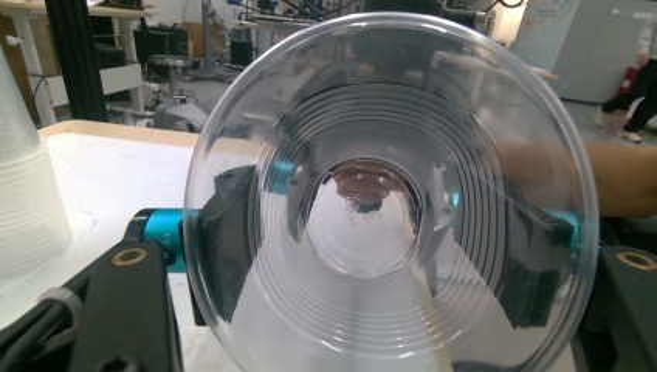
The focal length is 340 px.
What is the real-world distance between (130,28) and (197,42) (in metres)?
1.394

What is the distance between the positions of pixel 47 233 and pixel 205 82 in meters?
3.558

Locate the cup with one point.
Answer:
(388, 210)

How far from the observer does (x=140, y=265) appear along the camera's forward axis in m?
0.067

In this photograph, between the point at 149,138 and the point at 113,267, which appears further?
the point at 149,138

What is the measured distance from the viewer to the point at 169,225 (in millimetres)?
82

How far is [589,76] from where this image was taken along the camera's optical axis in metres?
4.152

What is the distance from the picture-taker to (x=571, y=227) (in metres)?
0.072

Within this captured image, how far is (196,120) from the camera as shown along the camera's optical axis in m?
2.078

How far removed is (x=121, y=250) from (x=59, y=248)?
275 mm

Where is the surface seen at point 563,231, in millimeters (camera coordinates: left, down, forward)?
(-51, 10, 72)

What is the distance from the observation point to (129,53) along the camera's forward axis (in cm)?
237.1

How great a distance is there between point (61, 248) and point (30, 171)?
73 millimetres

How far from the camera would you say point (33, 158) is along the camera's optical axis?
0.244 meters

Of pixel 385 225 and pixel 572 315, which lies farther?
pixel 385 225

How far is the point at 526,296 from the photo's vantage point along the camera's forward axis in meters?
0.078

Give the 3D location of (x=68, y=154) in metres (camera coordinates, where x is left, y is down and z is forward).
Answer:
(0.348, -0.043, 0.447)

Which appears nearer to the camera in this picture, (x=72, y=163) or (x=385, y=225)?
(x=385, y=225)
